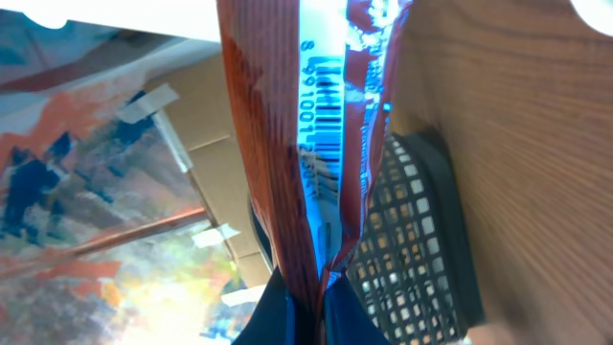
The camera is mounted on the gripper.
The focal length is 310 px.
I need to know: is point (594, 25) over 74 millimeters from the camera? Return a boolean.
True

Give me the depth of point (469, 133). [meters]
0.324 meters.

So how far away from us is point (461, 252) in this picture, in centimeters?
45.9 centimeters.

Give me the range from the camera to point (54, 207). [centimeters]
100.9 centimeters.

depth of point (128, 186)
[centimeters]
96.3 centimeters.

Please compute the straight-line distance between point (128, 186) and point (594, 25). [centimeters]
107.1 centimeters.

